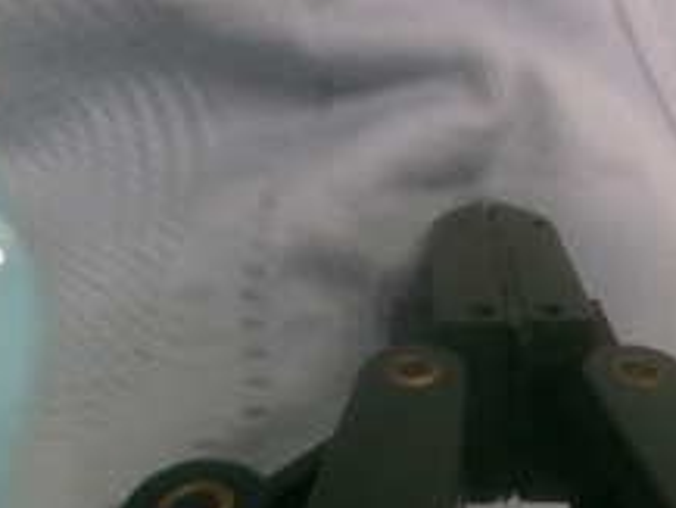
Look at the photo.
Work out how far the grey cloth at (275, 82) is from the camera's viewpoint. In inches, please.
6.0
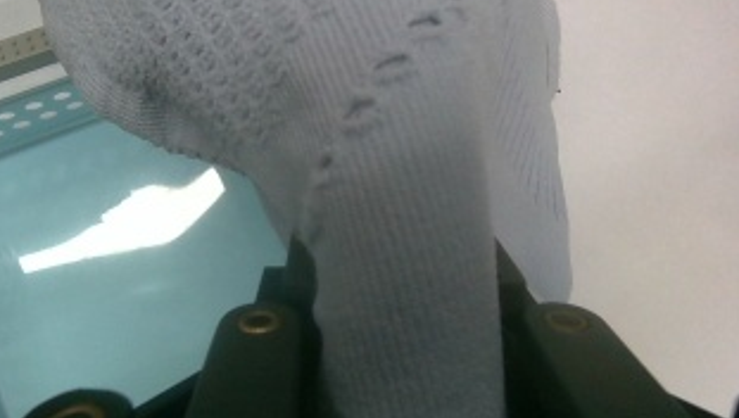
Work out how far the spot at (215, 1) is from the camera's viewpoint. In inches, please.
3.1
